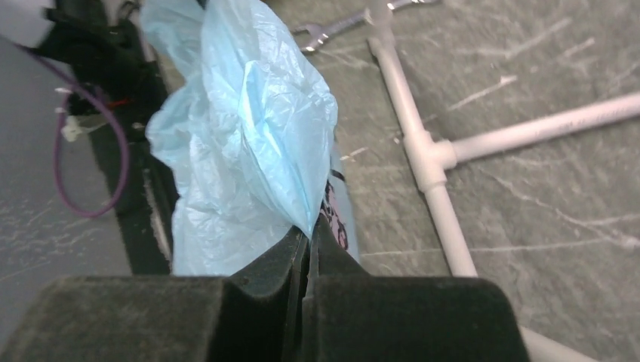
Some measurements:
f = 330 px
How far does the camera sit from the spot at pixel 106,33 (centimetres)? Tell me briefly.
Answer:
In camera coordinates, the spot at pixel 106,33 has a depth of 38 cm.
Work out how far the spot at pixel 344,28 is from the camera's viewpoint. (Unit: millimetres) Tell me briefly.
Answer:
Measured from the camera, the spot at pixel 344,28 is 464 mm away.
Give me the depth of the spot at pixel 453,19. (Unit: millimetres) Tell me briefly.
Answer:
The spot at pixel 453,19 is at a depth of 449 mm.
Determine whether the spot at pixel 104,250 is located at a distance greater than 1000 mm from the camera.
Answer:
No
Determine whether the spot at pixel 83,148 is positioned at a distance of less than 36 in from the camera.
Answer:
Yes
